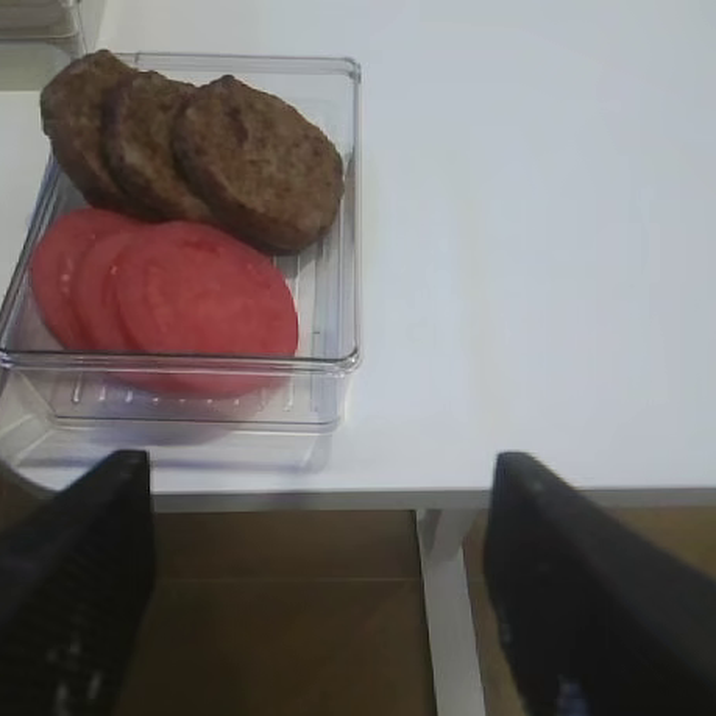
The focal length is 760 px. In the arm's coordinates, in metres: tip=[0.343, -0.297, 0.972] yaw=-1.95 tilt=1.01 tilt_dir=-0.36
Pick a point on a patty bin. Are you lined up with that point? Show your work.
Patty bin: pixel (343, 234)
Where the gripper would land, going straight down: (335, 713)
Error right in the picture ≈ 0.006 m
Error up in the picture ≈ 0.217 m
Picture right, in the arm's axes = (cos(yaw), sin(yaw)) = (cos(-1.95), sin(-1.95)) = (-0.370, -0.929)
Picture up, in the arm's axes = (-sin(yaw), cos(yaw)) = (0.929, -0.370)
Move = error right · picture right + error up · picture up = 0.006 · (-0.370, -0.929) + 0.217 · (0.929, -0.370) = (0.199, -0.086) m
Target = tip + move = (0.343, -0.297) + (0.199, -0.086) = (0.542, -0.383) m
Distance to move = √(0.199² + (-0.086)²) = 0.217 m
Lined up (within 0.02 m)? 0.217 ≥ 0.02, so no
